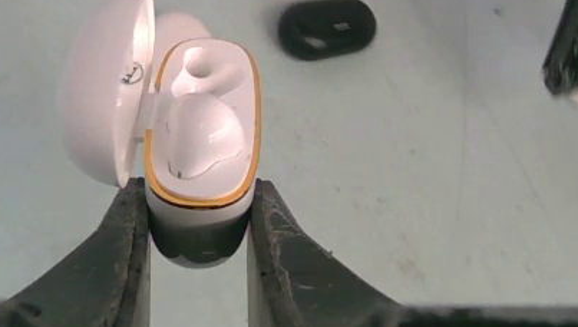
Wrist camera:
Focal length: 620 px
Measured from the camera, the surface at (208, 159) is 11.3 centimeters away.
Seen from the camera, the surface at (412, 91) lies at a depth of 39.6 centimeters.
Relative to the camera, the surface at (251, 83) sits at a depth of 13.2 centimeters.
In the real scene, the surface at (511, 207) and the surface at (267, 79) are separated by 16.5 centimeters, point to point.
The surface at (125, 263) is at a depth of 9.5 centimeters.
